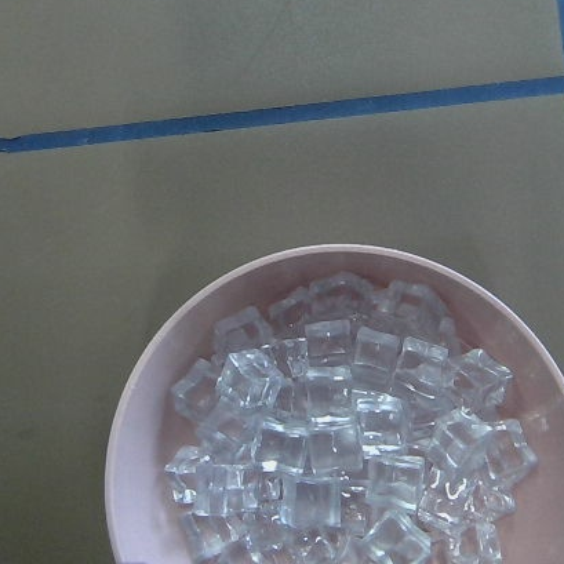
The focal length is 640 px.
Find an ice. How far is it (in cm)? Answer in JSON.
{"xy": [310, 498], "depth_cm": 30.6}
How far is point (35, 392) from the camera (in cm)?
37.7
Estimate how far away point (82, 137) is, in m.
0.387
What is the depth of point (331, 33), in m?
0.381
